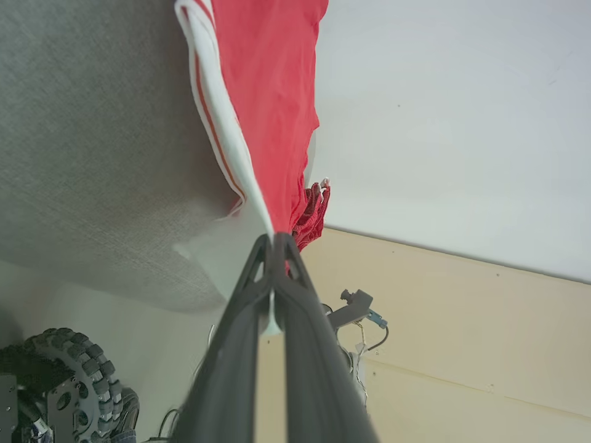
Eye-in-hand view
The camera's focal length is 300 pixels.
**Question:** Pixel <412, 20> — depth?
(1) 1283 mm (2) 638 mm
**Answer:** (2) 638 mm

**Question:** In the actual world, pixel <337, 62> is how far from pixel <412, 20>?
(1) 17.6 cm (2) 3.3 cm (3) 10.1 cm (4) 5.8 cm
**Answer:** (1) 17.6 cm

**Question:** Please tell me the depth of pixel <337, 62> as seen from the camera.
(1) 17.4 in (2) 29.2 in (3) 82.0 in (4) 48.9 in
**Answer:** (2) 29.2 in

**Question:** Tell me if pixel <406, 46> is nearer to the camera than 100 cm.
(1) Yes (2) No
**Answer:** (1) Yes

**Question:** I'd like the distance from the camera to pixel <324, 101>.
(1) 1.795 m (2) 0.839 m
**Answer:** (2) 0.839 m

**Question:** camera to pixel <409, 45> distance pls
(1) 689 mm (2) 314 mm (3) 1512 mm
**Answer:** (1) 689 mm

